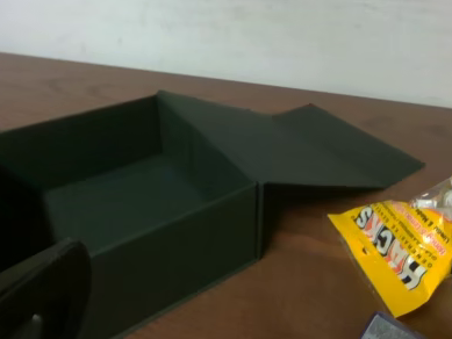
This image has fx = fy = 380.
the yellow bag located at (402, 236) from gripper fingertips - 9 inches
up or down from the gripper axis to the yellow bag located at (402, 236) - down
